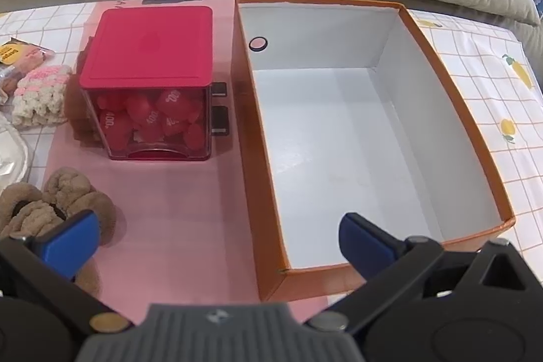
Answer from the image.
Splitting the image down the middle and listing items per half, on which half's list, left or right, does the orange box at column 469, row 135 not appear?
left
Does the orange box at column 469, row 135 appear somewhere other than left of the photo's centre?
yes
